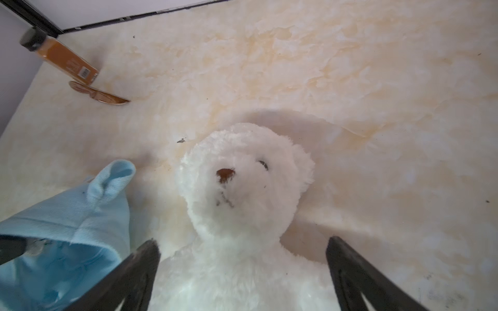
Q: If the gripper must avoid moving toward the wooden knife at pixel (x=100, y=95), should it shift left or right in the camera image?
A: Right
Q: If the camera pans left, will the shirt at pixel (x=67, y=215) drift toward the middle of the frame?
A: Yes
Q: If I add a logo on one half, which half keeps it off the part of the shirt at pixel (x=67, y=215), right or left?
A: Right
